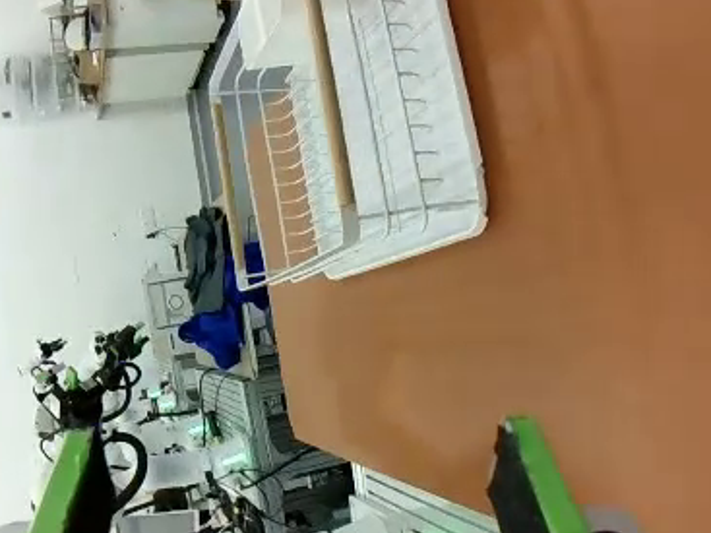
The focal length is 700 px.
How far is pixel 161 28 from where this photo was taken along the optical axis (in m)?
4.809

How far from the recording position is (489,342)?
647 millimetres

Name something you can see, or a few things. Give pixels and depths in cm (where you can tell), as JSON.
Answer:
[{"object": "table", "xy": [700, 179], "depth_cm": 39.9}, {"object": "rack", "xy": [359, 101]}]

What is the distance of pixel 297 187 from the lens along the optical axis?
3.600 ft

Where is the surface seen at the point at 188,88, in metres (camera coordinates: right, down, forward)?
(-1.375, -1.488, 5.620)

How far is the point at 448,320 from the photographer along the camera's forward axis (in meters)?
0.716

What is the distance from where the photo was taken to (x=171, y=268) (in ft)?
17.886

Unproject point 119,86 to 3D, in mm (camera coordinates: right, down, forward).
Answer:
(-1876, -1448, 5284)

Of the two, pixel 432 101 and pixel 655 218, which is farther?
pixel 432 101

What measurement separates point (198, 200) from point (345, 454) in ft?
15.925

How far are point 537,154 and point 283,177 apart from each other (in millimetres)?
656

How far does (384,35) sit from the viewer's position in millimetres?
715

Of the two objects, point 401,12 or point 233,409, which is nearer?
point 401,12

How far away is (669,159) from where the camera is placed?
421 millimetres

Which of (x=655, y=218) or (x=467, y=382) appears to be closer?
(x=655, y=218)

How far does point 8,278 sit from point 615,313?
511.2 cm

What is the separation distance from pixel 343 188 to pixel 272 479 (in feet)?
5.742

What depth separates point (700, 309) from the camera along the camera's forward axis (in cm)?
41.1
